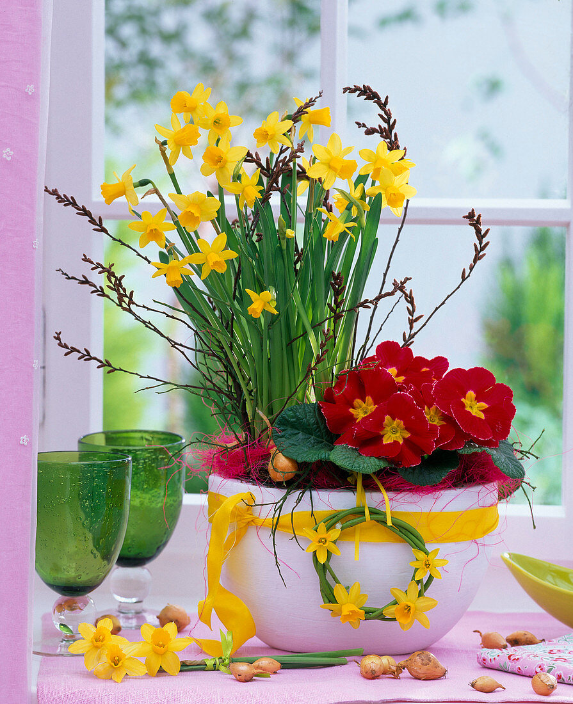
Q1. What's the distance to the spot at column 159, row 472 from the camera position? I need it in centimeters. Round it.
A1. about 82 centimeters

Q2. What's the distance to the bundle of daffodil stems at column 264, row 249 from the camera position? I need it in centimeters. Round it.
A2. about 74 centimeters

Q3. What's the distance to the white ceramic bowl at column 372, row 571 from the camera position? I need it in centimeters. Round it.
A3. about 70 centimeters

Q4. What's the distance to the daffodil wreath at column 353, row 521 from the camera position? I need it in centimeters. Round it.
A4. about 69 centimeters

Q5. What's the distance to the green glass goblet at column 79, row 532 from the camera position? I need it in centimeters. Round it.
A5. about 73 centimeters

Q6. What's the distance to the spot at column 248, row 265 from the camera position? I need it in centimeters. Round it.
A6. about 75 centimeters

